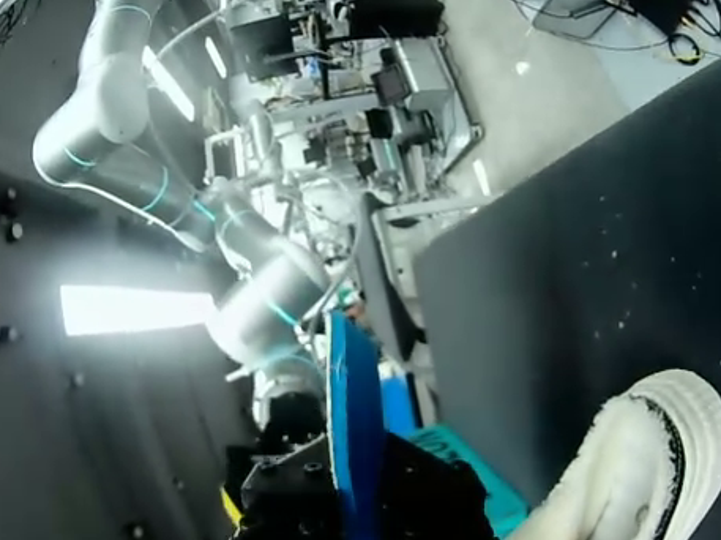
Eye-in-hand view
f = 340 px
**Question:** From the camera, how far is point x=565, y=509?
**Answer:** roughly 12 cm

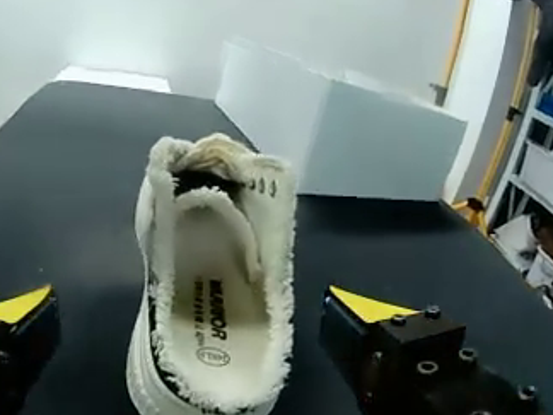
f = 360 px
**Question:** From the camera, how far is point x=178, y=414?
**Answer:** roughly 13 cm

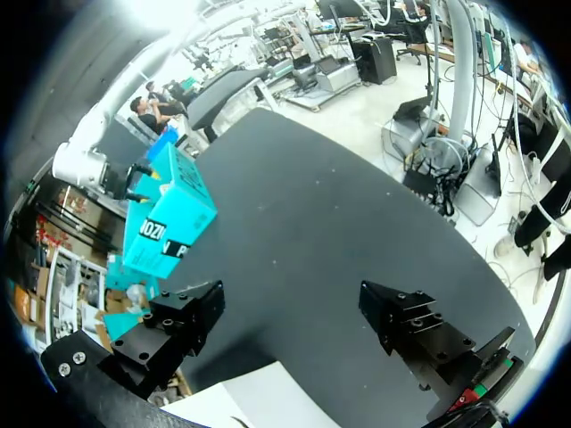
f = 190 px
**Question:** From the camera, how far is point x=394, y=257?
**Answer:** roughly 26 cm

